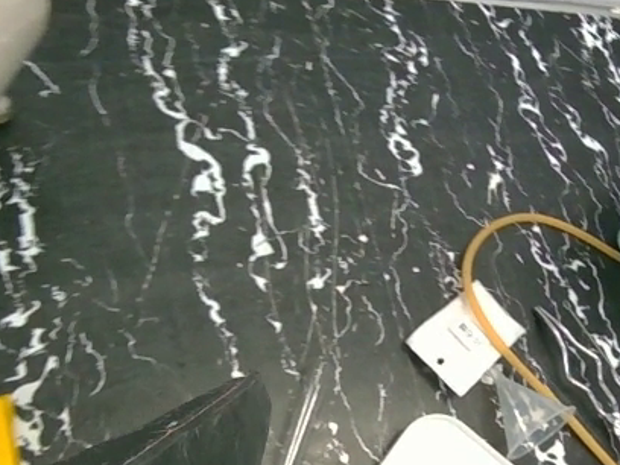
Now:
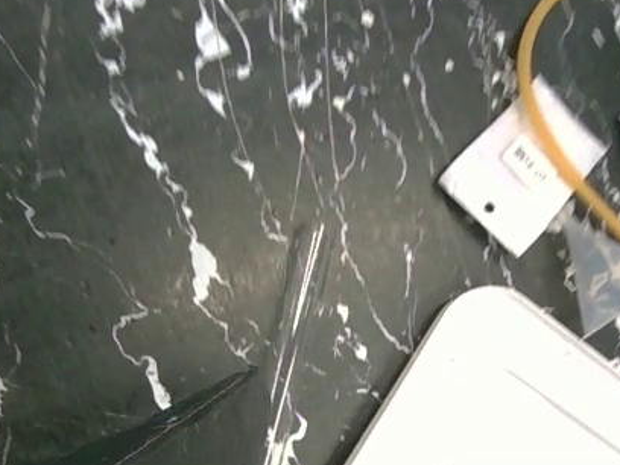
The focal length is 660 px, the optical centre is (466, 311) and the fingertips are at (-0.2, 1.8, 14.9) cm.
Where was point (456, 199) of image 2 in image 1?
[417, 355]
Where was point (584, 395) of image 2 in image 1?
out of view
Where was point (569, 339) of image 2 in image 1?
[497, 458]
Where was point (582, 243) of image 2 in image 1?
[508, 392]
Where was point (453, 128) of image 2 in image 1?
[417, 309]
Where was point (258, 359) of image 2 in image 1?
[271, 455]
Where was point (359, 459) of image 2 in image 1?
out of view
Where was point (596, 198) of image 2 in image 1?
[518, 361]
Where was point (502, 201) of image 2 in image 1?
[449, 357]
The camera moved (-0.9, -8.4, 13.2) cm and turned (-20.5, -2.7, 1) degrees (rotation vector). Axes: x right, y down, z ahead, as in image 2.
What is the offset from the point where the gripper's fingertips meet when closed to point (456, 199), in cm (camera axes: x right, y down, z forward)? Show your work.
Match in image 1: (417, 355)
Lens distortion: small
Without the rotation = (417, 355) rotated by (20.5, 2.7, -1) degrees = (446, 114)
Disparity in y = 114 - 199 = -85 px
Pixels from centre = 114 - 311 = -197 px
Depth = (focal length * move down - pixels from centre * move ahead) / disparity = (660 * (-8.4) - (-197) * 13.2) / (-85) = (-5544 - (-2600.4)) / (-85) = -2943.6 / (-85) = 34.6 cm
Right of the camera = (x - centre x) * depth / focal length = (456 - 466) * 34.6 / 660 = -0.5 cm
Down from the camera = (y - centre y) * depth / focal length = (199 - 311) * 34.6 / 660 = -5.9 cm
From the fingertips = (right, down, depth) - fingertips = (-0.5, -5.9, 34.6) - (-0.2, 1.8, 14.9) = (-0.3, -7.7, 19.7) cm
Would closing now pinch that exact spot? no
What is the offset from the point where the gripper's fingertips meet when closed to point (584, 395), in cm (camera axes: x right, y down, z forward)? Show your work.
Match in image 1: out of view, so can't triangulate
Estimated depth ~ 37.1 cm
Right of the camera = (x - centre x) * depth / focal length = (584 - 466) * 37.1 / 660 = 6.6 cm
Down from the camera = (y - centre y) * depth / focal length = (395 - 311) * 37.1 / 660 = 4.7 cm
From the fingertips = (right, down, depth) - fingertips = (6.6, 4.7, 37.1) - (-0.2, 1.8, 14.9) = (6.8, 2.9, 22.2) cm
Would closing now pinch that exact spot? no
